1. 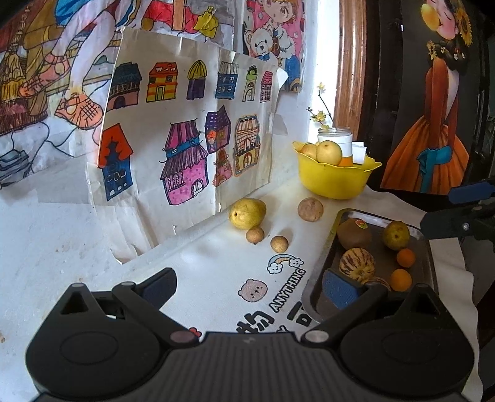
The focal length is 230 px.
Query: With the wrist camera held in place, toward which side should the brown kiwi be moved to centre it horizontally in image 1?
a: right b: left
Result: b
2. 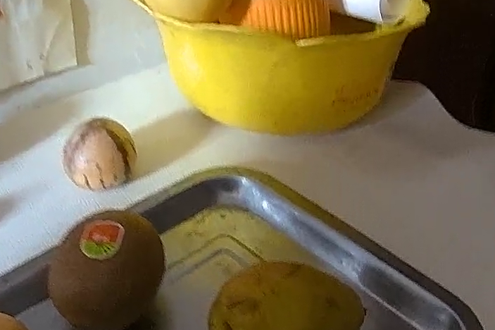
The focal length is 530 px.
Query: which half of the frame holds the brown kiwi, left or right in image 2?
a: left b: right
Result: a
